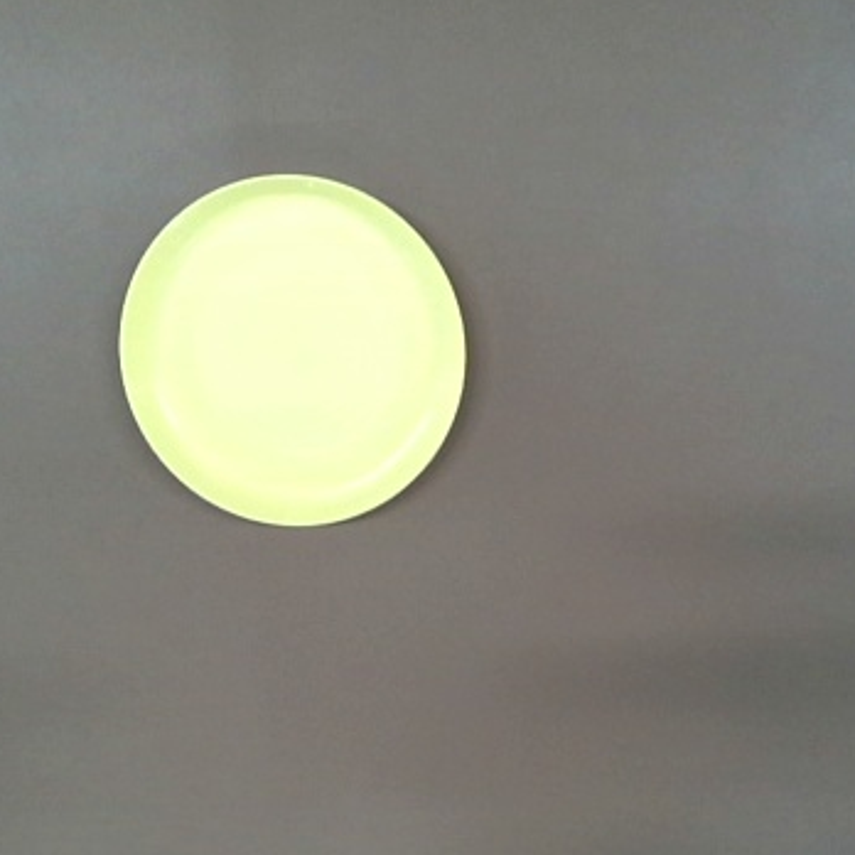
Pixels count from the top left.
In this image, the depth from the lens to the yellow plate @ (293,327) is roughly fifty-two centimetres.
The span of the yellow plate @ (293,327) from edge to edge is eighteen centimetres.
